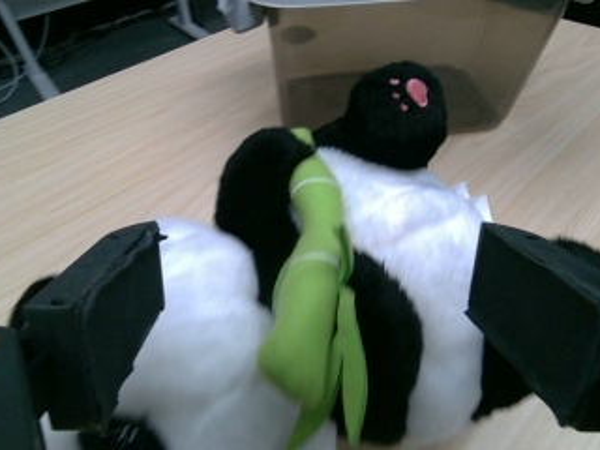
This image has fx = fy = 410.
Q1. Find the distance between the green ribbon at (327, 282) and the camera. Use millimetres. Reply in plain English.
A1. Seen from the camera, the green ribbon at (327, 282) lies at a depth of 120 mm.

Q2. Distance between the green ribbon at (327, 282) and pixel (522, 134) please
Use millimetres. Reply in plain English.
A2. distance from the green ribbon at (327, 282) to pixel (522, 134) is roughly 317 mm

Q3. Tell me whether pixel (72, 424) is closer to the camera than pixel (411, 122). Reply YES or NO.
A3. YES

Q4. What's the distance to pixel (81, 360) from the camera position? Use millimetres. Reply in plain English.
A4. Relative to the camera, pixel (81, 360) sits at a depth of 63 mm.

